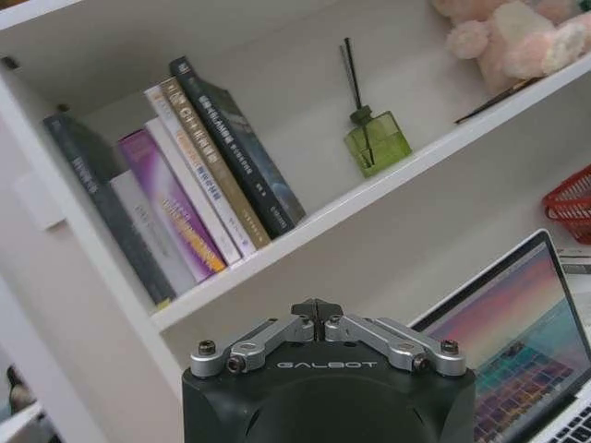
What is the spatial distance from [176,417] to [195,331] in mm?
153

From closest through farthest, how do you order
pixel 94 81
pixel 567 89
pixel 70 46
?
pixel 70 46
pixel 94 81
pixel 567 89

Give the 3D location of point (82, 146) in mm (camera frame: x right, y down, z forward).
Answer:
(-242, -91, 407)

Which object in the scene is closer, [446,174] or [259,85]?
[259,85]

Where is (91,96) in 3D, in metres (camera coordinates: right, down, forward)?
(-0.296, -0.189, 0.520)

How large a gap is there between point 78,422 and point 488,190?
0.816 meters

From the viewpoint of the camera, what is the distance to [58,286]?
551 millimetres

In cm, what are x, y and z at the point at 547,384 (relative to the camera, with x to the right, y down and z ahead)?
(27.0, 17.0, 39.2)

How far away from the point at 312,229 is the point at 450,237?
1.312ft

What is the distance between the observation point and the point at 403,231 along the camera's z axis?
2.209 ft

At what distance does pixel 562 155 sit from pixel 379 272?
0.485m

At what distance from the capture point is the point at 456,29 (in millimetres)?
628

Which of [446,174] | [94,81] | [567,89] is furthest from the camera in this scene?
[567,89]

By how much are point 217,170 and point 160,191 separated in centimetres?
7.3

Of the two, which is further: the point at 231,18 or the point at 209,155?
the point at 231,18

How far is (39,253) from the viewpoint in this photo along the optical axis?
547 millimetres

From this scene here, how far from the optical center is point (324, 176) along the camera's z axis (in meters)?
0.641

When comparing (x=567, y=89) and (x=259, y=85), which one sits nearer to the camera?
(x=259, y=85)

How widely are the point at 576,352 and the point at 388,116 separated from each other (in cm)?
42.9

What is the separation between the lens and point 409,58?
693 millimetres

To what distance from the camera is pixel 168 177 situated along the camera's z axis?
428 millimetres

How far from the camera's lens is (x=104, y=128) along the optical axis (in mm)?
557

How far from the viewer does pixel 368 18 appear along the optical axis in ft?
2.226
